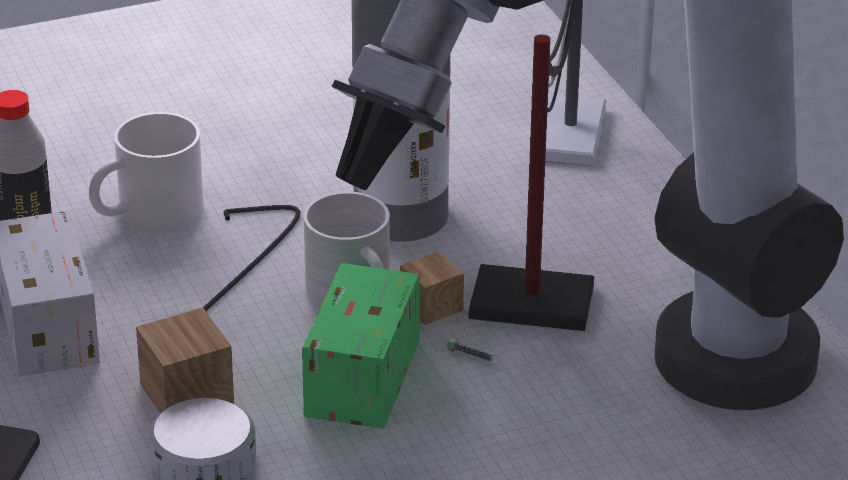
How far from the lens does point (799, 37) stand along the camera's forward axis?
379.3 cm

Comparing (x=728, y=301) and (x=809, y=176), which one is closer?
(x=728, y=301)

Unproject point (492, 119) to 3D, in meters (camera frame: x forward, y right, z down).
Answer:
(2.420, 0.068, -0.119)

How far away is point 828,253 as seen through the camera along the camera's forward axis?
2.002 metres

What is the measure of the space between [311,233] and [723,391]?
382 millimetres

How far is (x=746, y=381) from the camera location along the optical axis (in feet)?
6.635

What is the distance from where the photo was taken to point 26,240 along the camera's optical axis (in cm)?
211.1

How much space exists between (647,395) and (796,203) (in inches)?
8.65

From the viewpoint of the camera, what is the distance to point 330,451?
199.5cm

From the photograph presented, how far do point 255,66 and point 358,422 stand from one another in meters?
0.594

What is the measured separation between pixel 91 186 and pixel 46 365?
0.686 ft

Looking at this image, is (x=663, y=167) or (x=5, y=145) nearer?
(x=5, y=145)

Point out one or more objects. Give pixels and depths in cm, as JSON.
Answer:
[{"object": "block", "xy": [184, 360], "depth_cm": 199.6}, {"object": "mug", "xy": [343, 238], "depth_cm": 210.9}]

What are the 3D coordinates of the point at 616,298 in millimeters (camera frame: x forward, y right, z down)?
(2173, 171, 52)

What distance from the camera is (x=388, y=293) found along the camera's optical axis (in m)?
2.053

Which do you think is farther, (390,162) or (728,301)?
(390,162)

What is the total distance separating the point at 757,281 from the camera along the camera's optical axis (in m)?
1.960

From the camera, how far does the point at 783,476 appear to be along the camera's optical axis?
77.66 inches
